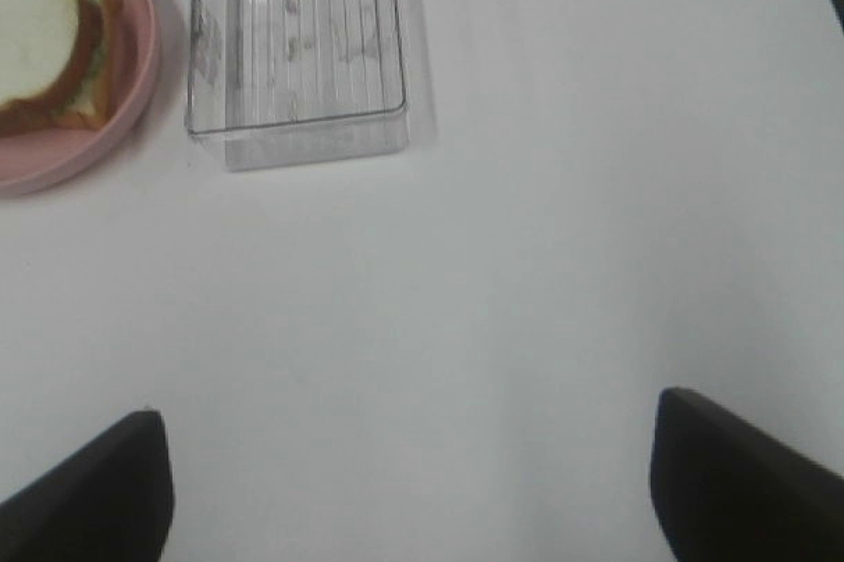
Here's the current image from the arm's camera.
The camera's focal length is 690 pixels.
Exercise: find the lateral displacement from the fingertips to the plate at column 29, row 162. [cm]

Probably 23.7 centimetres left.

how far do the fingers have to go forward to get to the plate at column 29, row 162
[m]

Roughly 0.362 metres.

